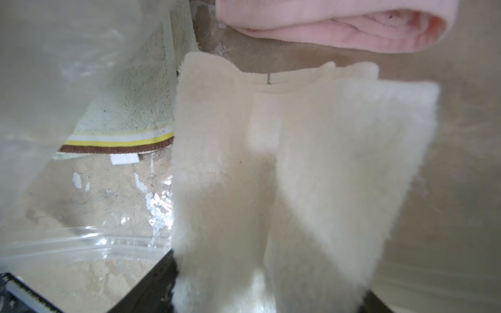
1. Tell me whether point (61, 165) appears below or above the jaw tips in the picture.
Point (61, 165) appears above the jaw tips in the picture.
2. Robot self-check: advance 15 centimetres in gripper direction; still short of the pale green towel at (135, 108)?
no
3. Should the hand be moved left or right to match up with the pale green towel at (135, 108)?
Pretty sure it's left.
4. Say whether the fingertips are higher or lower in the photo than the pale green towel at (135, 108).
The fingertips are lower in the photo.
